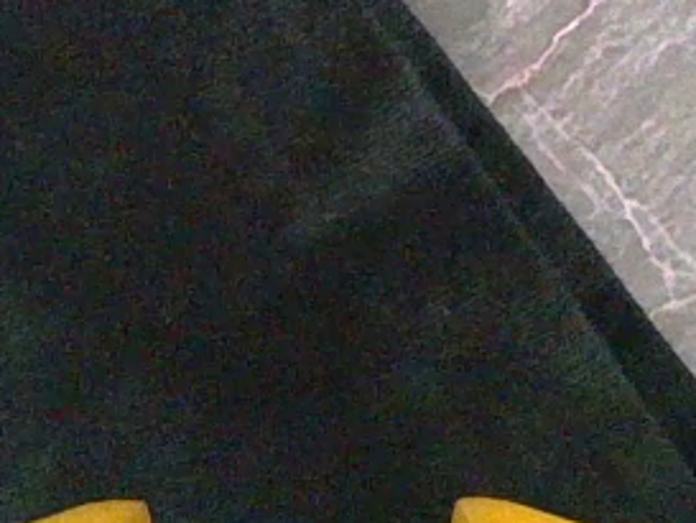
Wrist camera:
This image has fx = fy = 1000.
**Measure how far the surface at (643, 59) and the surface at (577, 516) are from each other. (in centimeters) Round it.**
Looks like 5 cm.

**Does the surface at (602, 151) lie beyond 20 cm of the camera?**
no

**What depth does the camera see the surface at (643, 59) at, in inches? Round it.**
Estimated at 4 in.

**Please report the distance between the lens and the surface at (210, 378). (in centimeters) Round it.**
The camera is 10 cm from the surface at (210, 378).

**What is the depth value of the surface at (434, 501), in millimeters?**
The surface at (434, 501) sits about 109 mm away.

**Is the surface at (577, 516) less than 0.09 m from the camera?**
no

